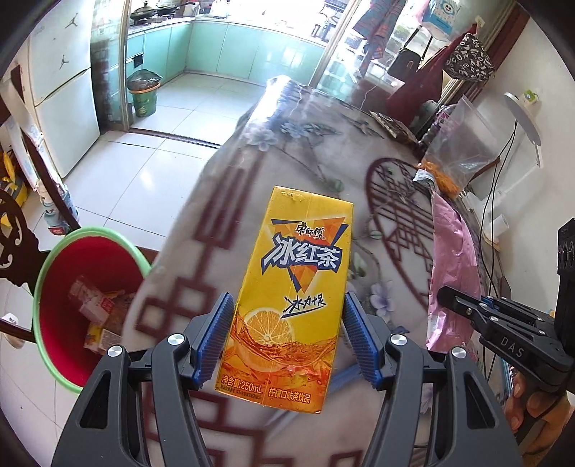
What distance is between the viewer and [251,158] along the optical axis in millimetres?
305

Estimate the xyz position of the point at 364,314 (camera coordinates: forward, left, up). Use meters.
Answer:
(0.095, -0.036, -0.034)

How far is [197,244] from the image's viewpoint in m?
0.22

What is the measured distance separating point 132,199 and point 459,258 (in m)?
1.32

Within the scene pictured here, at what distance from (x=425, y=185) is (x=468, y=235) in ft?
1.17

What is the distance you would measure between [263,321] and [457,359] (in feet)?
0.30

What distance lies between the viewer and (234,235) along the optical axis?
23.5cm

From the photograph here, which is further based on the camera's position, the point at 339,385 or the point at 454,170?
the point at 454,170

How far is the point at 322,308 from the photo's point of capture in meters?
0.11

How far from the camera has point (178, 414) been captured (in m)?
0.04

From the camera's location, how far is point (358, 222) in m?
0.31

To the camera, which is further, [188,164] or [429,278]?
[188,164]

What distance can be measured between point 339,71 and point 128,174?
1.32m

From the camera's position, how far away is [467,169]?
1.412ft

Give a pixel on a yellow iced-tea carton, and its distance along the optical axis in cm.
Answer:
(291, 287), 11.5 cm

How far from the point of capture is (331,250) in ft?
0.41

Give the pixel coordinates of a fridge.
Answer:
[61, 90]

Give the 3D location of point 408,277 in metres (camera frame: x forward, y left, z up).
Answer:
(0.293, -0.180, -0.053)

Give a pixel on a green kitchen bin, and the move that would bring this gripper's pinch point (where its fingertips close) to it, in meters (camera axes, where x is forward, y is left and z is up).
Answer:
[143, 93], offset (1.002, 1.103, 1.168)
